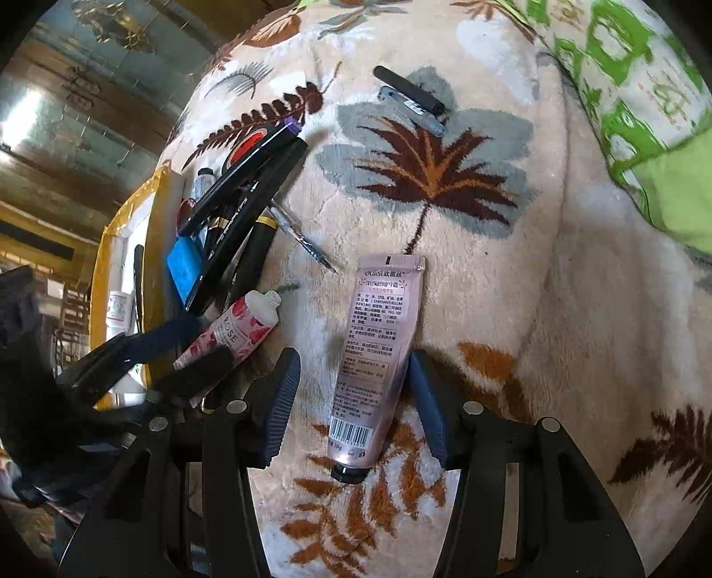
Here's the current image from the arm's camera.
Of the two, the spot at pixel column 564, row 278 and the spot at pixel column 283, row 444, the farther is the spot at pixel column 283, row 444.
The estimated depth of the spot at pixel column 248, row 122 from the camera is 9.1 in.
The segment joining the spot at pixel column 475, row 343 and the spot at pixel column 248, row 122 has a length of 11.1 in.
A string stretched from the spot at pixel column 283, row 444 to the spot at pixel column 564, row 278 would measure 6.8 in.
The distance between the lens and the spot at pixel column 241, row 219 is 6.7 in.
